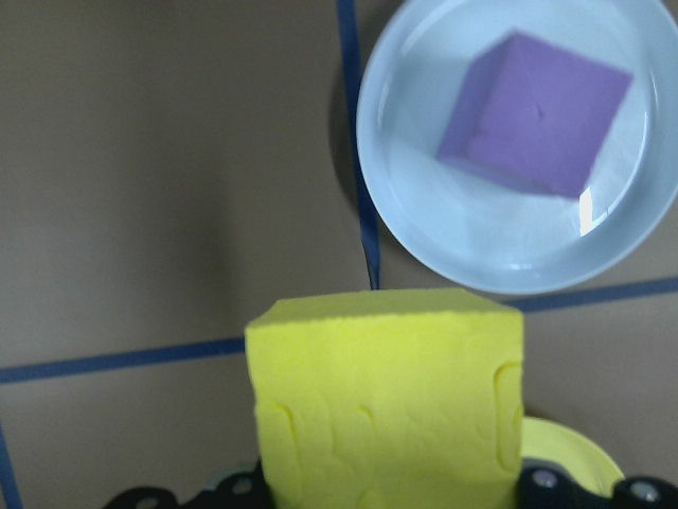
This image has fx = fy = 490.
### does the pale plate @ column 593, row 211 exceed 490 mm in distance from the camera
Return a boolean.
false

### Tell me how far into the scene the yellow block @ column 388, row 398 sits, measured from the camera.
109 mm

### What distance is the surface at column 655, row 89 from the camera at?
281 mm

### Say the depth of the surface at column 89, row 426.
301 mm

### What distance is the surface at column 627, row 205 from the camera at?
290 mm

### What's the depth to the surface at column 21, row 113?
267 mm

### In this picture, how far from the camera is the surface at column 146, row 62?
265 mm

